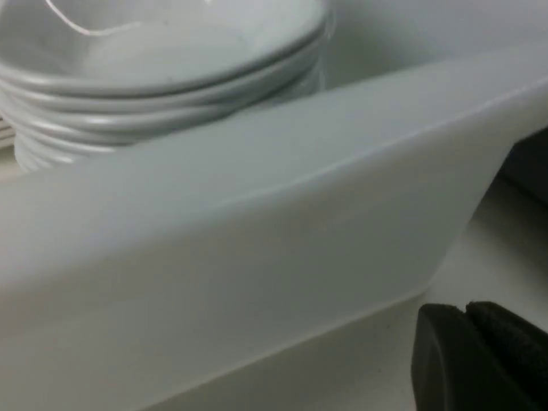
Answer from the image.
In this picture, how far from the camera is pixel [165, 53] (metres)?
0.210 m.
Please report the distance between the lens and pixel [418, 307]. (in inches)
9.8 in.
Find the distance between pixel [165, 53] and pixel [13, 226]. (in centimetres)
13.4 cm.
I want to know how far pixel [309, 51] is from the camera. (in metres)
0.170 m.
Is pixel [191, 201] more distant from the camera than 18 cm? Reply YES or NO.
NO.
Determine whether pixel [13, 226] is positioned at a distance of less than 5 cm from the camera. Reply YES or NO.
NO.
